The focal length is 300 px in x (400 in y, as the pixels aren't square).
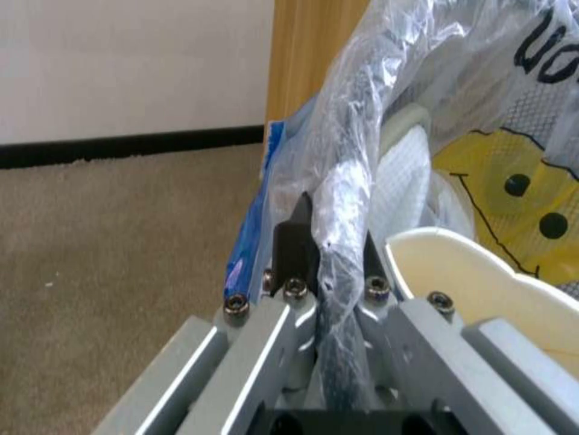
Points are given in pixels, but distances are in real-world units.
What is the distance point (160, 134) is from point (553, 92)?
0.863 metres

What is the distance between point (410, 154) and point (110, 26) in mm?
800

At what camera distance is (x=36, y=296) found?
1.661 feet

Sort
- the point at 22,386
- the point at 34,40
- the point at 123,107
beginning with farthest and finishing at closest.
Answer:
1. the point at 123,107
2. the point at 34,40
3. the point at 22,386

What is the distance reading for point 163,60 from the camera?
2.532 ft

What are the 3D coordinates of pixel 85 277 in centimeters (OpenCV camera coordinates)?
(-38.7, 8.4, 54.7)

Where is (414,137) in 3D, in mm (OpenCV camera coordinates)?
(65, -32, 152)

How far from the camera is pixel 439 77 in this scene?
15.2cm

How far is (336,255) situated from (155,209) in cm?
68.8

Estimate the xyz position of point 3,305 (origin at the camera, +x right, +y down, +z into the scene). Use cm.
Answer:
(-48.4, 11.0, 48.6)

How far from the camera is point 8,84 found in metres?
0.654

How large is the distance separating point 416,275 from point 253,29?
2.794 feet

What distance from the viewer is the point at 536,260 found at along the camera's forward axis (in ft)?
0.631

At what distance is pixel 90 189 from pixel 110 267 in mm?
230

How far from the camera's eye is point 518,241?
19.7 centimetres

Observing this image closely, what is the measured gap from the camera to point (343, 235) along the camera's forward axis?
0.100 meters

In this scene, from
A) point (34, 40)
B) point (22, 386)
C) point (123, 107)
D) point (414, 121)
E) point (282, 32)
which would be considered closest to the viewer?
point (414, 121)

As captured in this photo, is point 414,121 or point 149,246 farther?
point 149,246

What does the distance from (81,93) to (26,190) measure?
0.212 meters

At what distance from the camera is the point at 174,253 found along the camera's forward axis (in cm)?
61.8

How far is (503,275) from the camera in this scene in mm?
98

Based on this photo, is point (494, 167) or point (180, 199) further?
point (180, 199)

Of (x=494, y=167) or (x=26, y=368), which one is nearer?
(x=494, y=167)
